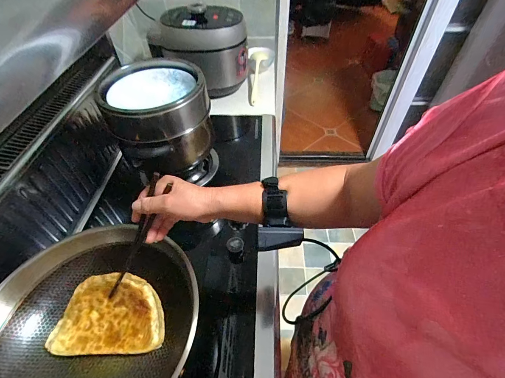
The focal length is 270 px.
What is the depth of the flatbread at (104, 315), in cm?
46.0
